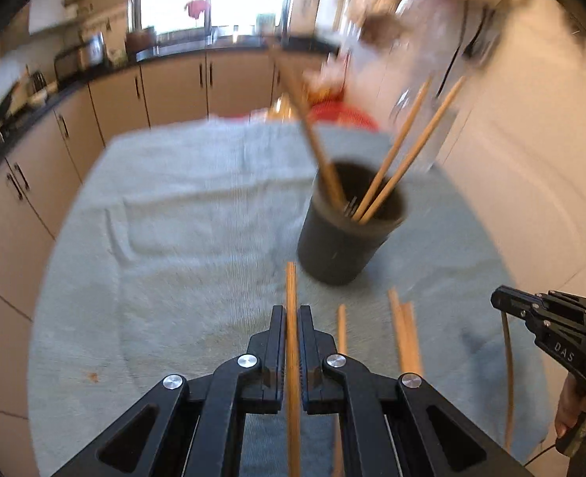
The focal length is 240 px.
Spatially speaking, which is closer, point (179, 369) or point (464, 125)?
point (179, 369)

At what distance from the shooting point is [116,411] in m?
0.125

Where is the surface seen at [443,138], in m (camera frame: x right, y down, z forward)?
(0.299, -0.205, 0.386)

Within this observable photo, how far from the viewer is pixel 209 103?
1154 mm

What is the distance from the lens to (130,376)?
0.150 metres

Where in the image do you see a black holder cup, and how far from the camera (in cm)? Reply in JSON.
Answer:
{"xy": [349, 240], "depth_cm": 19.5}

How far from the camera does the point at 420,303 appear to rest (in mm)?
241

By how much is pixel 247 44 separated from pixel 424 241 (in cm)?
129.1

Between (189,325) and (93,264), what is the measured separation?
14.8 centimetres

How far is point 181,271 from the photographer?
0.739 ft

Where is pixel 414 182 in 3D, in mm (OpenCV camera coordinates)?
(221, -104, 393)

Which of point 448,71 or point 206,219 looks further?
point 448,71

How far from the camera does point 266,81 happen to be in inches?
44.43

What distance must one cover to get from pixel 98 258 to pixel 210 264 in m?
0.145

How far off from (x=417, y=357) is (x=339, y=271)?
121 mm

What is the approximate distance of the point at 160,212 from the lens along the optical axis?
269mm

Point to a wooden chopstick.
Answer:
[292, 303]

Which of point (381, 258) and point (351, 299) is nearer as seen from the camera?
point (351, 299)

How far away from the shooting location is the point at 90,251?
0.710ft
